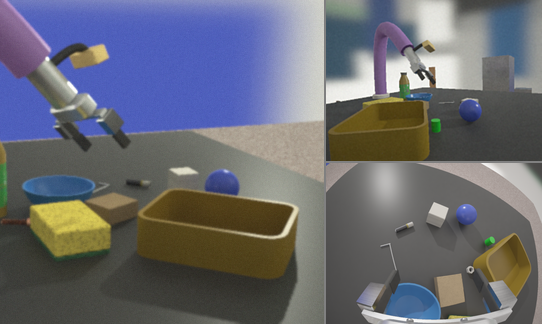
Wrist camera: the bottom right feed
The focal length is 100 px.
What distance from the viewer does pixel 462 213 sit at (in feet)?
0.783

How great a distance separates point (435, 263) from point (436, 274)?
25 mm

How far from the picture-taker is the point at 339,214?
0.206 m

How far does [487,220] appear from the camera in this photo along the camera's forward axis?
31.4cm

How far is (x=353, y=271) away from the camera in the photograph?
17.3 centimetres

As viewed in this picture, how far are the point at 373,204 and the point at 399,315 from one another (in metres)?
0.287

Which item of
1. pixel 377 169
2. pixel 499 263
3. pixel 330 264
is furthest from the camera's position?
pixel 377 169

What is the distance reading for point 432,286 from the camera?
205 millimetres

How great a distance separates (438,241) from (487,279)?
0.146 meters

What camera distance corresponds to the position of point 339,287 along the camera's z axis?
0.491 ft

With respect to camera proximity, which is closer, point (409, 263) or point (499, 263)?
point (409, 263)

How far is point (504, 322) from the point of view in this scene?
197mm

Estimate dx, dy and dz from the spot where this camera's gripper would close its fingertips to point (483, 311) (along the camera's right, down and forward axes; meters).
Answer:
(0.124, 0.135, 0.083)

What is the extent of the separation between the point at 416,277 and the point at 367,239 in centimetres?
14.3

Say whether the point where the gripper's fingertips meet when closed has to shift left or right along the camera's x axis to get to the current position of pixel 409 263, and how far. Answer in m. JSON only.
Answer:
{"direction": "left", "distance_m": 0.055}

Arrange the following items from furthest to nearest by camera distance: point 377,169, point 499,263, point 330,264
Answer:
point 377,169
point 499,263
point 330,264

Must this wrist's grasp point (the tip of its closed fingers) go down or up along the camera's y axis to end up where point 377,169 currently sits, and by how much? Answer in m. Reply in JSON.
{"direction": "up", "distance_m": 0.347}

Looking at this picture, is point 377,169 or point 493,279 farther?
point 377,169

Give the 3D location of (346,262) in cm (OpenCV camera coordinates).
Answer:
(-20.0, 4.4, 17.5)

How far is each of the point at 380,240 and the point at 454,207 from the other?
228 mm

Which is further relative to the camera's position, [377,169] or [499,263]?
[377,169]

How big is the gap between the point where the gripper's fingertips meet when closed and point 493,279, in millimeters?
142

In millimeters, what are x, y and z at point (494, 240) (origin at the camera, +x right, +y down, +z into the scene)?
(170, -7, 257)

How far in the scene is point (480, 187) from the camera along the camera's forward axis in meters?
0.390

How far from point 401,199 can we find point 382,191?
0.076 metres

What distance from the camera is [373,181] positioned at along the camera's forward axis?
0.274 meters

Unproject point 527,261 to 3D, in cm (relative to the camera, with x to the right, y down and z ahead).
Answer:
(31.2, 6.1, 24.0)
